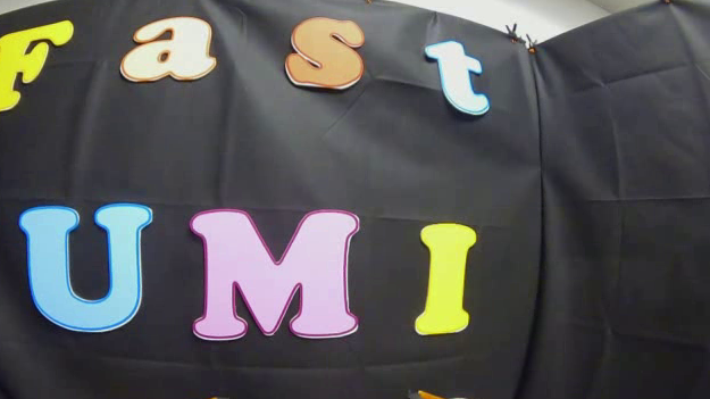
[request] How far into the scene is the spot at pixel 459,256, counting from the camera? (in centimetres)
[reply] 90.9
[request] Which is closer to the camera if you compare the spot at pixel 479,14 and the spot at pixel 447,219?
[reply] spot at pixel 447,219
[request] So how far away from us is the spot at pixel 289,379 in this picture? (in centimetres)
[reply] 71.9
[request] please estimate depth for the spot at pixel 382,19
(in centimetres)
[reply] 99.1
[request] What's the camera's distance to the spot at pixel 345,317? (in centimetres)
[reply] 78.9
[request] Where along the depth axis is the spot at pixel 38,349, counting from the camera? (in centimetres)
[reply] 55.1
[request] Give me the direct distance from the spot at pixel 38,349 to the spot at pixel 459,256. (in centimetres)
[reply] 107.6
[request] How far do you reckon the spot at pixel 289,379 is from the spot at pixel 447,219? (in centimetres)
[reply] 57.8
